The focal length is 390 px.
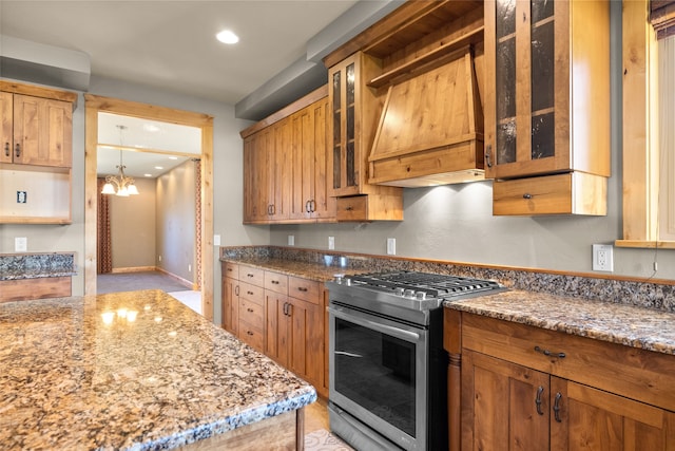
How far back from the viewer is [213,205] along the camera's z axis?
441cm

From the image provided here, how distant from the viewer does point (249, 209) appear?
14.7 ft

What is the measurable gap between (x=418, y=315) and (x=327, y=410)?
1.30 meters

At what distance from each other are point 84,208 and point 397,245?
289 cm

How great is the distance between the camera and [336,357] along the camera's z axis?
2.45 m

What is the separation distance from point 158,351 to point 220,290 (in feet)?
11.6

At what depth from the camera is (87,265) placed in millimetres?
3592

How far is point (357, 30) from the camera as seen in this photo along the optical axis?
260cm

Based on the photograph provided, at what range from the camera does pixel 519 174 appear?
5.86 feet

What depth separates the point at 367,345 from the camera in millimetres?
2172

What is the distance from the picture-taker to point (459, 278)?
7.80ft

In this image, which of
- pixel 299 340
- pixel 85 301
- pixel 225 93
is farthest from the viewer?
pixel 225 93

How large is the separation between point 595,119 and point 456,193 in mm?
951

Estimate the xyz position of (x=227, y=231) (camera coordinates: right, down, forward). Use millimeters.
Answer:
(-1275, 73, 4488)

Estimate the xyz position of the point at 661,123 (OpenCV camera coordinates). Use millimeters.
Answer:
(1432, -452, 1713)

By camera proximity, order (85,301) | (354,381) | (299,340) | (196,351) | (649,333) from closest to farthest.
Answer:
(196,351) → (649,333) → (85,301) → (354,381) → (299,340)

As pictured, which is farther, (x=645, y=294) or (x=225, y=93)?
(x=225, y=93)

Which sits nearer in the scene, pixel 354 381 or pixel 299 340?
pixel 354 381

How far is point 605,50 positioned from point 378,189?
1469mm

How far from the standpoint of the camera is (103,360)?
3.14ft

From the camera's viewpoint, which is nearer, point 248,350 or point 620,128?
point 248,350

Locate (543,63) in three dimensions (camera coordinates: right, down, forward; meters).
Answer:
(0.91, -0.71, 1.72)

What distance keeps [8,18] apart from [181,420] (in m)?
3.33
